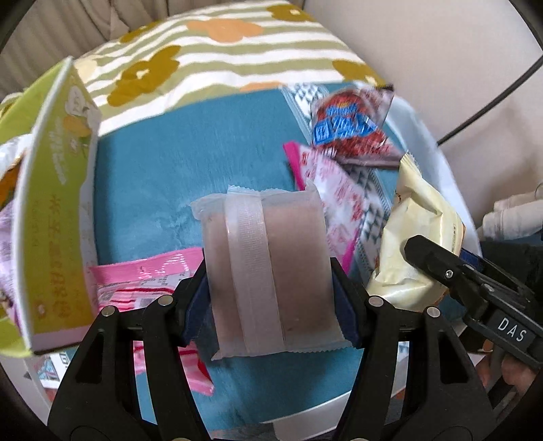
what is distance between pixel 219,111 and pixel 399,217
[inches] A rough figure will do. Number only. 9
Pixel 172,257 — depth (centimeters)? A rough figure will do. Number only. 16
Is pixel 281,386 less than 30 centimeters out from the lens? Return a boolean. True
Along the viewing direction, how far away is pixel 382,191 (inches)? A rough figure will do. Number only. 9
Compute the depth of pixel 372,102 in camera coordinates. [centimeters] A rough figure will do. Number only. 17
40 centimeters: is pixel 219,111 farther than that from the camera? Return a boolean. False
